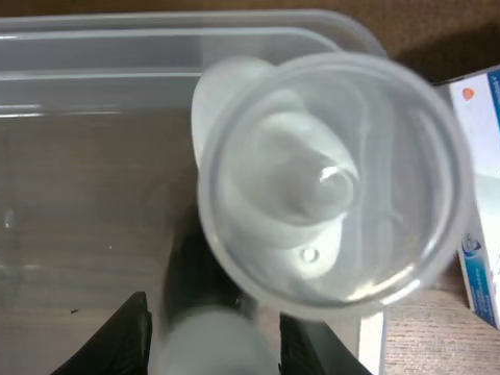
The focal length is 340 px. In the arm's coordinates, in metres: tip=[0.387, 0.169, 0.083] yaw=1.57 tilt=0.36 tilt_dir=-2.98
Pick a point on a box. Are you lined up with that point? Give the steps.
Box: at (491, 94)
Where the gripper would land: (210, 237)
Offset right in the image ~ 0.122 m
Offset up in the image ~ 0.071 m
Image right, in the arm's axes = (cos(yaw), sin(yaw)) = (cos(1.57), sin(1.57)) = (0.001, 1.000)
Image up, in the arm's axes = (-sin(yaw), cos(yaw)) = (-1.000, 0.001)
Move = offset right * image right + offset up * image up = 0.122 * (0.001, 1.000) + 0.071 * (-1.000, 0.001) = (-0.071, 0.122) m
New position = tip + move = (0.387, 0.169) + (-0.071, 0.122) = (0.316, 0.291) m
Distance to move = sqrt((-0.071)**2 + 0.122**2) = 0.141 m
Lined up (within 0.02 m)? 0.141 >= 0.02, so no
